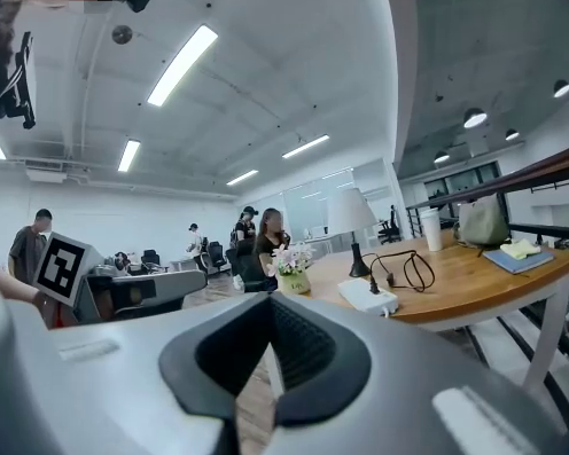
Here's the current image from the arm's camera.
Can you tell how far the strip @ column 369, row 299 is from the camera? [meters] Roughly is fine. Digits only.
0.40
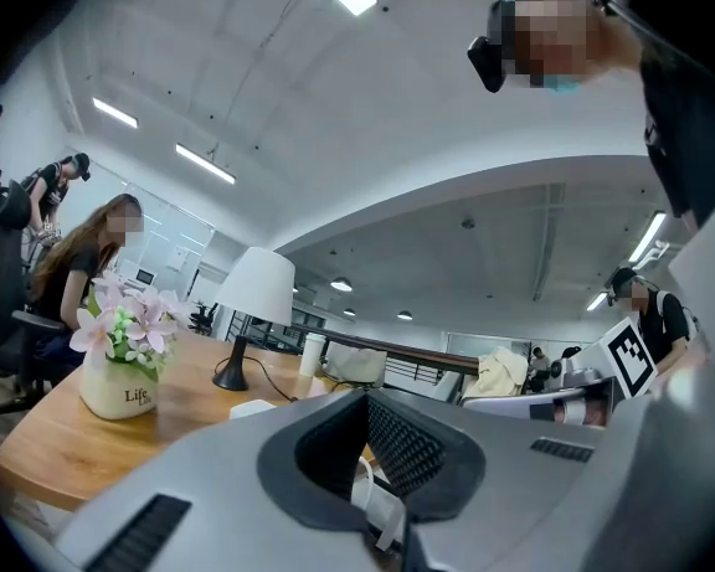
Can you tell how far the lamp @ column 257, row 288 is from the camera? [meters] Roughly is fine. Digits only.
0.41
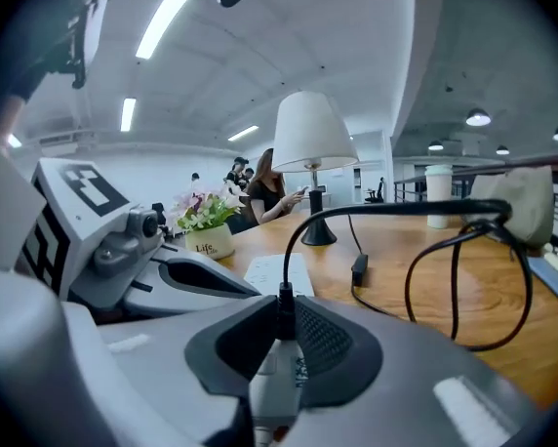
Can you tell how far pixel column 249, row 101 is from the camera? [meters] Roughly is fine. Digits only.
3.36
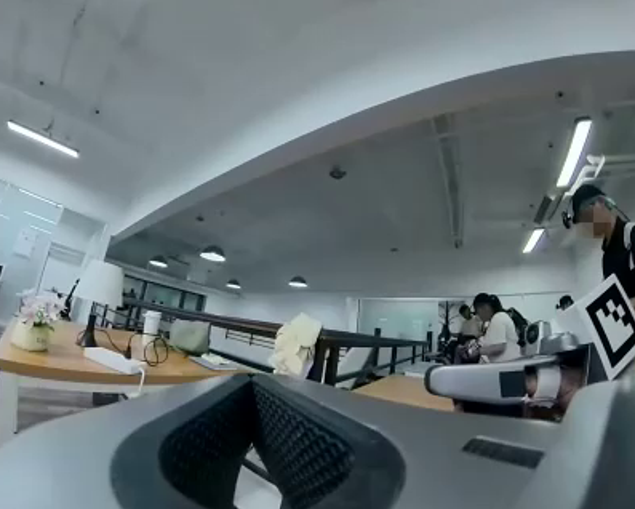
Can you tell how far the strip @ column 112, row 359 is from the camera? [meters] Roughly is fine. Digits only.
0.55
